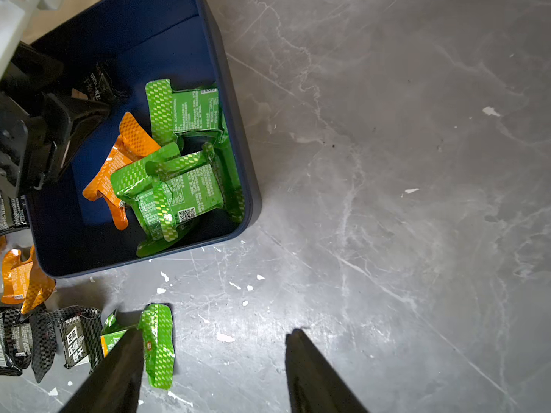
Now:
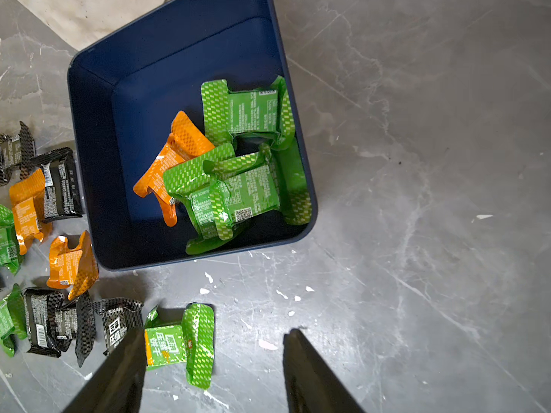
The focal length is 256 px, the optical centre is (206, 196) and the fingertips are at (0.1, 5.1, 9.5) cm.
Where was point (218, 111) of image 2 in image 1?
[163, 110]
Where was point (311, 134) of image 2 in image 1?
[250, 124]
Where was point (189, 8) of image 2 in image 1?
[123, 7]
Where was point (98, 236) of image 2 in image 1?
[49, 244]
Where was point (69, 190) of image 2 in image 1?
[19, 201]
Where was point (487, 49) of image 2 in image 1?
[401, 31]
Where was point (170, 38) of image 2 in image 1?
[111, 39]
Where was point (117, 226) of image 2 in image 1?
[70, 232]
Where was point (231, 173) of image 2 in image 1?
[174, 174]
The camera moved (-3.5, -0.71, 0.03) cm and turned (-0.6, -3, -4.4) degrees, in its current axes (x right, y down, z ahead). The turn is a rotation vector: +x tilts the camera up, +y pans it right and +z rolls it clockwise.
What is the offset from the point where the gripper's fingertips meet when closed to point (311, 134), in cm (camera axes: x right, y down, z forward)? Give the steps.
Same point in image 1: (250, 124)
Lens distortion: small
Corrected for the turn = (250, 124) rotated by (0.6, 3, 4.4) degrees = (270, 124)
Shift in x = 270 - 311 = -41 px
Pixels from centre = 270 - 206 = 64 px
Depth = (focal length * move right - pixels from centre * move ahead) / shift = (256 * (-3.5) - 64 * 0.03) / (-41) = (-896 - 1.92) / (-41) = -897.92 / (-41) = 21.9 cm
Right of the camera ~ 8.9 cm
Down from the camera ~ -4.9 cm
From the fingertips = (right, down, depth) - fingertips = (8.9, -4.9, 21.9) - (0.1, 5.1, 9.5) = (8.8, -10.0, 12.4) cm
Between the fingers? no
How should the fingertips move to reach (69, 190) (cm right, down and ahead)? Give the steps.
Same point in image 1: (19, 201)
Lens distortion: small
Corrected for the turn = (19, 201) rotated by (0.6, 3, 4.4) degrees = (39, 185)
Shift in x = 39 - 69 = -30 px
Pixels from centre = 39 - 206 = -167 px
Depth = (focal length * move right - pixels from centre * move ahead) / shift = (256 * (-3.5) - (-167) * 0.03) / (-30) = (-896 - (-5.01)) / (-30) = -890.99 / (-30) = 29.7 cm
Right of the camera = (x - centre x) * depth / focal length = (69 - 206) * 29.7 / 256 = -15.9 cm
Down from the camera = (y - centre y) * depth / focal length = (190 - 196) * 29.7 / 256 = -0.7 cm
From the fingertips = (right, down, depth) - fingertips = (-15.9, -0.7, 29.7) - (0.1, 5.1, 9.5) = (-16.0, -5.8, 20.2) cm
Between the fingers? no
